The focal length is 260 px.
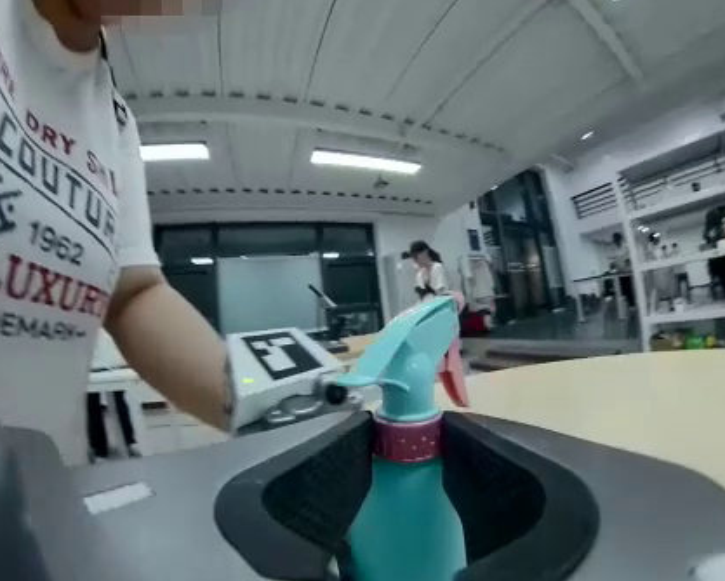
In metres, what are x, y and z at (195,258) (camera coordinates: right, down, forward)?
(-2.641, -0.486, 3.888)

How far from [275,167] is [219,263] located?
177.2cm

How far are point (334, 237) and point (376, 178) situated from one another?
1.316 meters

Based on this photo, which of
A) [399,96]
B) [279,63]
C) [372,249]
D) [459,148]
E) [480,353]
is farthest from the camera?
[372,249]

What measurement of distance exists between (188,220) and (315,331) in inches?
103.83

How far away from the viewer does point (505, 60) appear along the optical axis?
1556 millimetres

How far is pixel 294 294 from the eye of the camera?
14.025ft

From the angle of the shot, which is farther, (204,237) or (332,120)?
(204,237)

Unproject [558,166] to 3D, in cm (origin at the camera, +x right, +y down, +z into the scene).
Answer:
(471.3, -308.7, 493.4)

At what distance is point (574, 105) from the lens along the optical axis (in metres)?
1.903

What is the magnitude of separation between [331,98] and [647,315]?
3.287 meters

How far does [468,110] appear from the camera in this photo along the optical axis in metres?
2.242

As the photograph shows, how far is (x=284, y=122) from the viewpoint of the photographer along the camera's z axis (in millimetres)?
2155

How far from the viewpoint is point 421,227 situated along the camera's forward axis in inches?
183.54

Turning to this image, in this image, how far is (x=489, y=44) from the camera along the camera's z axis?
1432 mm

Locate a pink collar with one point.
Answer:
[409,439]

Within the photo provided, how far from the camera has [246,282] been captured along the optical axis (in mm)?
4080
